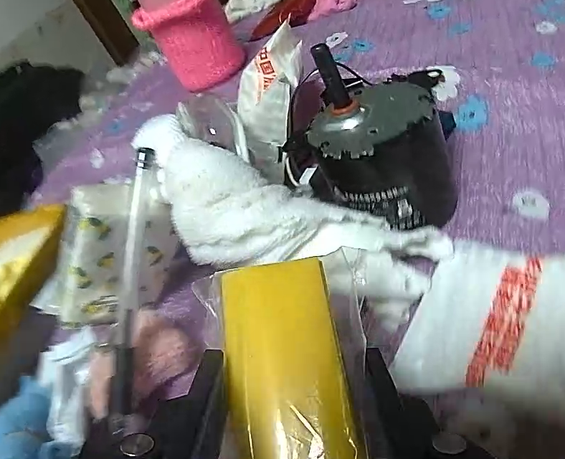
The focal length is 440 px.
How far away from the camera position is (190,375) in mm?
187

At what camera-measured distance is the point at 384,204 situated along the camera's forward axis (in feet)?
0.577

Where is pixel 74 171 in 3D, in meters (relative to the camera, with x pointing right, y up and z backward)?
(-0.226, 0.064, -0.439)

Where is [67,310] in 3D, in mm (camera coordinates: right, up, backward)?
(-106, -39, -196)

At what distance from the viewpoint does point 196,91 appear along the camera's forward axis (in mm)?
450

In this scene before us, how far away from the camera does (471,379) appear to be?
0.429 feet

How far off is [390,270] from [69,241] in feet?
0.447

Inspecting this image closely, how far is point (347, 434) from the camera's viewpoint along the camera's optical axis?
0.318 feet

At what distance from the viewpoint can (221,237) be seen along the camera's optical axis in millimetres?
159

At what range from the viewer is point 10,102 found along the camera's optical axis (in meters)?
1.171

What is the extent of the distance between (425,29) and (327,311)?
0.311m

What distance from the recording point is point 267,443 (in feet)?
0.319

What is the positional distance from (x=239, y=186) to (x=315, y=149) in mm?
37

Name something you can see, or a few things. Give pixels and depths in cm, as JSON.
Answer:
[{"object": "white towel", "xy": [256, 216], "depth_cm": 15.9}, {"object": "lemon-print tissue pack", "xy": [105, 259], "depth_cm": 18.6}, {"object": "black motor", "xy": [385, 158], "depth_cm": 16.2}]

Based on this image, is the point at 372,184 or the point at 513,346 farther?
the point at 372,184

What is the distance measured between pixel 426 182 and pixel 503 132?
7.6cm

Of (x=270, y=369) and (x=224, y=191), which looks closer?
(x=270, y=369)

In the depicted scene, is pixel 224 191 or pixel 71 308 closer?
pixel 224 191
